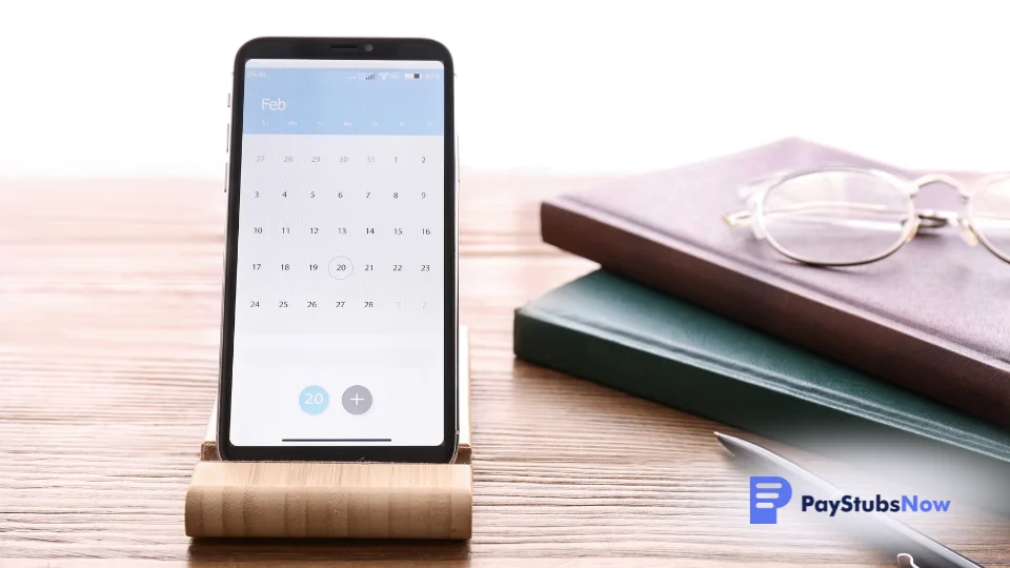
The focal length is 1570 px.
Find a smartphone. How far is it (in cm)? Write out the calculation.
Position in the image: (341, 252)
Opposite edges: (338, 458), (344, 38)
Size in the image = sqrt((344 - 338)**2 + (458 - 38)**2) = 420 px
Real size ~ 12.5 cm
Depth = focal length * real size / size in the image = 1570 * 12.5 / 420 = 46.7 cm
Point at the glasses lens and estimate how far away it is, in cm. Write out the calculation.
Position in the image: (837, 217)
Opposite edges: (763, 217), (913, 216)
Size in the image = sqrt((913 - 763)**2 + (217 - 216)**2) = 150 px
Real size ~ 5.5 cm
Depth = focal length * real size / size in the image = 1570 * 5.5 / 150 = 57.6 cm
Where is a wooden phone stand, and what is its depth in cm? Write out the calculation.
Position in the image: (336, 492)
Opposite edges: (186, 507), (472, 480)
Size in the image = sqrt((472 - 186)**2 + (507 - 480)**2) = 287 px
Real size ~ 8.1 cm
Depth = focal length * real size / size in the image = 1570 * 8.1 / 287 = 44.3 cm
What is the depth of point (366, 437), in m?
0.46
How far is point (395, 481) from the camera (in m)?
0.44
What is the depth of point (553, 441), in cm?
50.2
